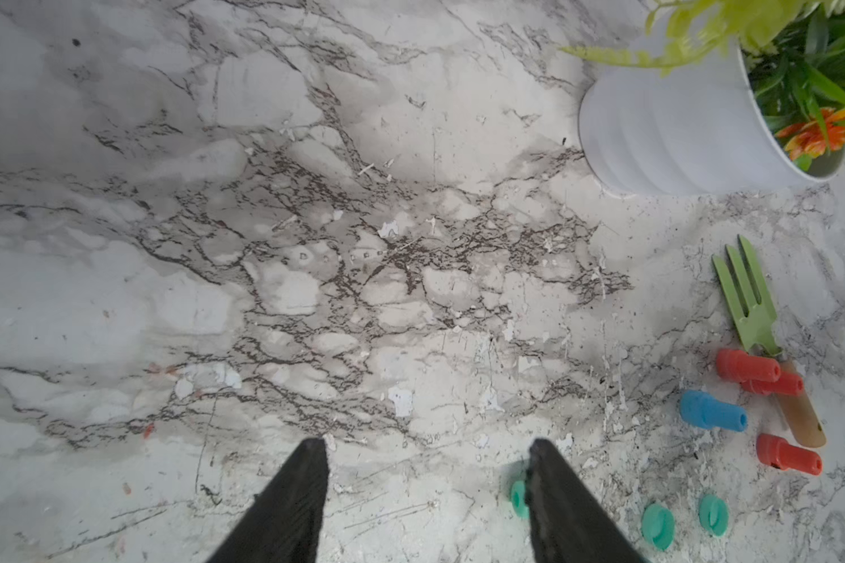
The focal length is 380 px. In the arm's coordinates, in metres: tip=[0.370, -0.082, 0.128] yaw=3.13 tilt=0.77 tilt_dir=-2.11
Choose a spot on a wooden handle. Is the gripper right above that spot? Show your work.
Wooden handle: at (797, 406)
Going straight down, the gripper lands at: (323, 380)
Offset right in the image ≈ 0.431 m
Offset up in the image ≈ -0.050 m
Image right, in the arm's axes = (cos(yaw), sin(yaw)) = (cos(3.13), sin(3.13)) = (-1.000, 0.012)
Image up, in the arm's axes = (-sin(yaw), cos(yaw)) = (-0.012, -1.000)
Move = offset right · image right + offset up · image up = 0.431 · (-1.000, 0.012) + (-0.050) · (-0.012, -1.000) = (-0.430, 0.055) m
New position = tip + move = (0.370, -0.082) + (-0.430, 0.055) = (-0.060, -0.027) m
Distance to move = √((-0.430)² + 0.055²) = 0.434 m
Lined up (within 0.02 m)? 0.434 ≥ 0.02, so no
